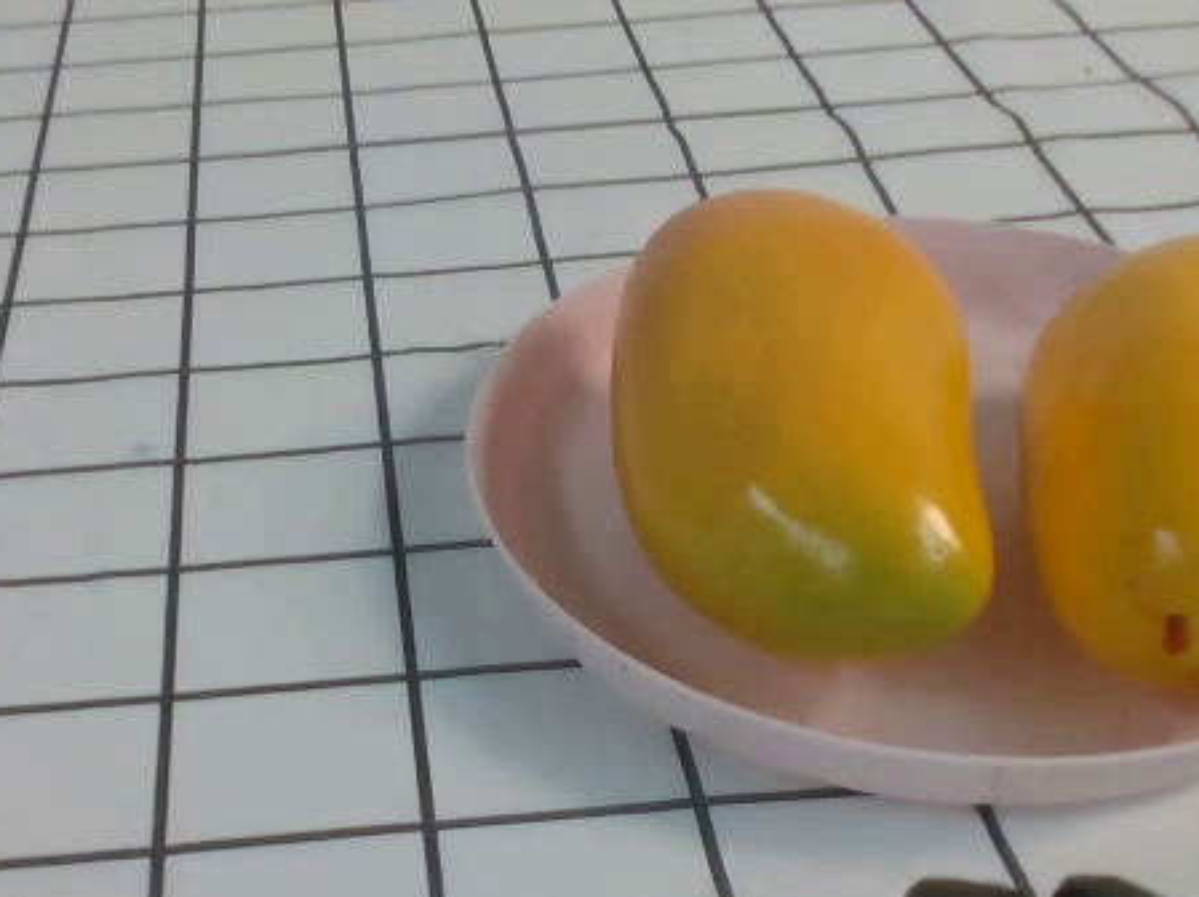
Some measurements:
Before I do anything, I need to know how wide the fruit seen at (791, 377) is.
0.063 meters

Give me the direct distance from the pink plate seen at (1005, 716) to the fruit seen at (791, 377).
0.074 meters

